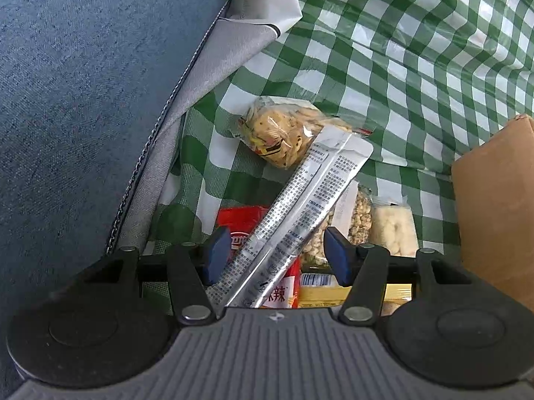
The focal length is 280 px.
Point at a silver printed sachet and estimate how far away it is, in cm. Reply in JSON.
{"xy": [305, 210], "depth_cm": 17.1}
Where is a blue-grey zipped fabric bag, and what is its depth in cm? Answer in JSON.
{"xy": [82, 66], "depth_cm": 8.8}
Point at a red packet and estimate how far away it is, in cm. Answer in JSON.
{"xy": [241, 226], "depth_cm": 18.9}
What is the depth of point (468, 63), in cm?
38.4
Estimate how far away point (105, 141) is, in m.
0.113
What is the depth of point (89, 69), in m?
0.092
